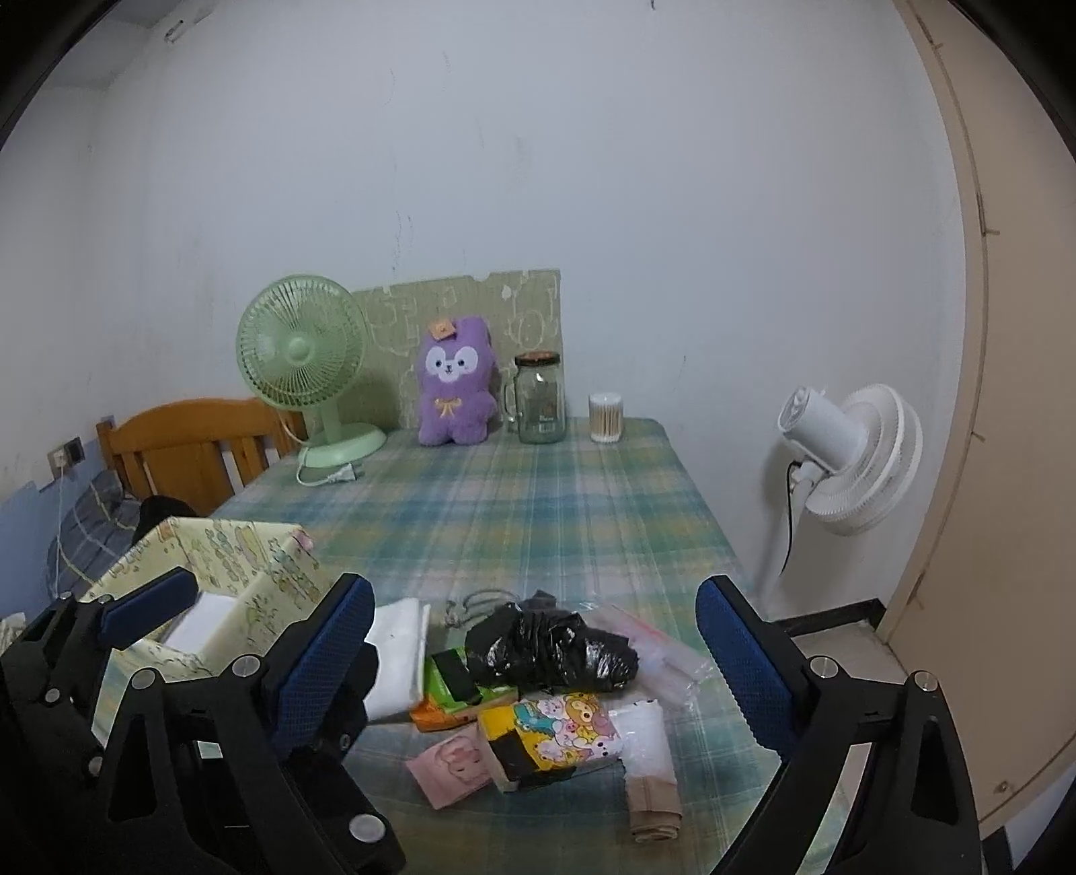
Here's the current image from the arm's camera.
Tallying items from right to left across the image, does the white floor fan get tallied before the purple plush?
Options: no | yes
yes
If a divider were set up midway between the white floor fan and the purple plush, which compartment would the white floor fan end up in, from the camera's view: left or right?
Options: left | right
right
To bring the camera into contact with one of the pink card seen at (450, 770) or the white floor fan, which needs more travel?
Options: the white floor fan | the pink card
the white floor fan
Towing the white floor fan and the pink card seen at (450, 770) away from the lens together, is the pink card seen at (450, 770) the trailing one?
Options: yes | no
yes
